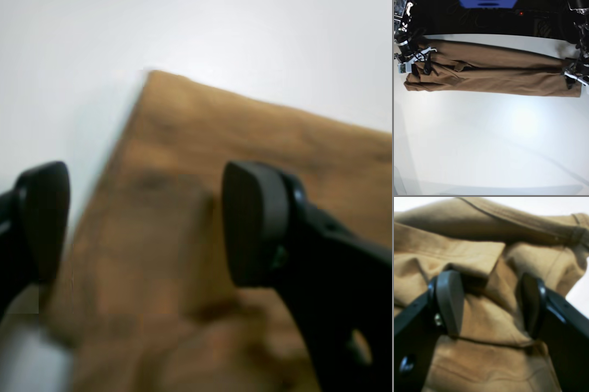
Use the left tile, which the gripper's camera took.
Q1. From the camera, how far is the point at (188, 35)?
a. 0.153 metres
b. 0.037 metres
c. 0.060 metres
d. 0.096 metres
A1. a

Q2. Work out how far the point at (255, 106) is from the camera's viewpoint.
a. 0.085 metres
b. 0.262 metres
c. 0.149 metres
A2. c

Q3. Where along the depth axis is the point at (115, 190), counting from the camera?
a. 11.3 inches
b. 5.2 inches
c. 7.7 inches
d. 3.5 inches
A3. b

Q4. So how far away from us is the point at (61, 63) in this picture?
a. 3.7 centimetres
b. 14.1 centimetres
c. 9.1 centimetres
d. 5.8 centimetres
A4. b

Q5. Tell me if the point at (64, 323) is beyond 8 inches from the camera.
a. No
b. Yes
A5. a

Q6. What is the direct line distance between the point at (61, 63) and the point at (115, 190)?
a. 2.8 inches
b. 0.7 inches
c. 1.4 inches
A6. a

